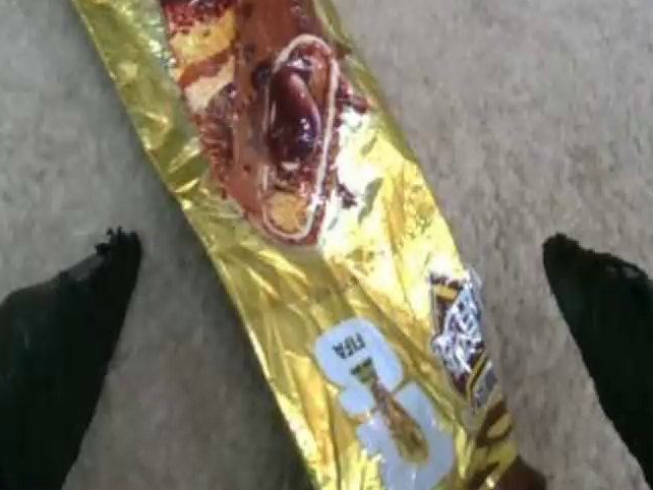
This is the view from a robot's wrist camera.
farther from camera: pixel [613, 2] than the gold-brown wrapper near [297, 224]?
Yes

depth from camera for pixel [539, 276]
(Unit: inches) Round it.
Around 6 in

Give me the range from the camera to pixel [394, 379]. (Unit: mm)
Around 111 mm

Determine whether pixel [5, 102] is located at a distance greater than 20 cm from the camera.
No

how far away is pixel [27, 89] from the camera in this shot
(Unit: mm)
Around 120 mm

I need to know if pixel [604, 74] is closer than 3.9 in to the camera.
No

